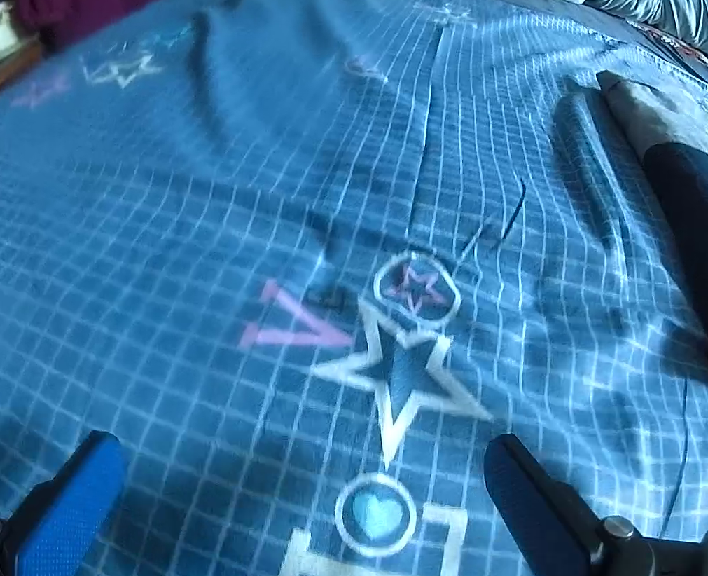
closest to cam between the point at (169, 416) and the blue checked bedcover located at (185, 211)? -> the point at (169, 416)
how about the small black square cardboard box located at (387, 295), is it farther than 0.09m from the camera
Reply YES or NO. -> No small black square cardboard box in view, so I can't say.
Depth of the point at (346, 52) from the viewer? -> 0.338m
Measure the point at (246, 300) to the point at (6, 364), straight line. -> 0.109m
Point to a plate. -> No plate in view, so I can't say.
